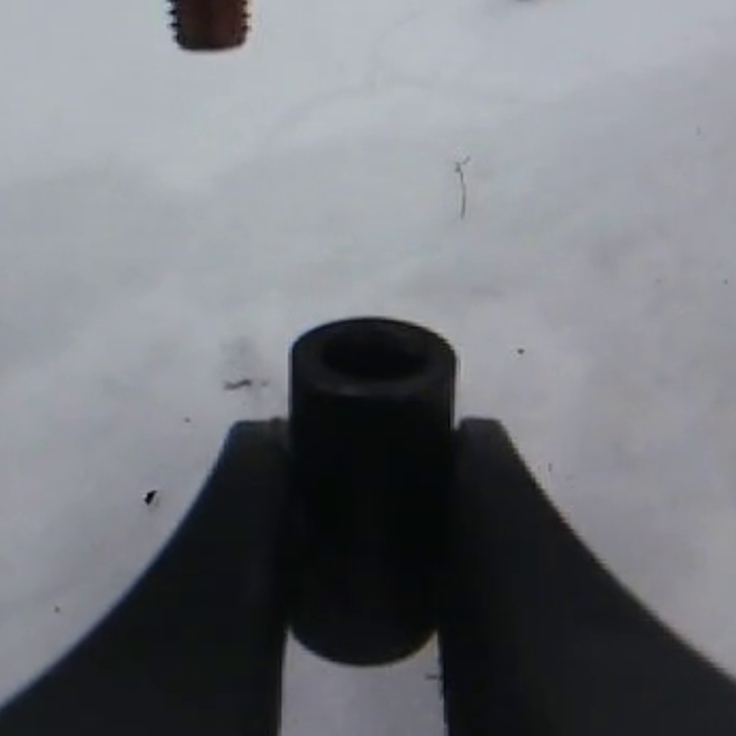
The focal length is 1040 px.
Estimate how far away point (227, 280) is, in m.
0.315
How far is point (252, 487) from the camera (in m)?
0.098
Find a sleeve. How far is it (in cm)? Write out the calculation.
Position in the image: (372, 438)
Opposite edges: (372, 318), (372, 664)
Apparent span = 664 - 318 = 346 px
Physical span ≈ 3.6 cm
Depth = focal length * physical span / apparent span = 1040 * 3.6 / 346 = 10.8 cm
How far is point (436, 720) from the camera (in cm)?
19.3
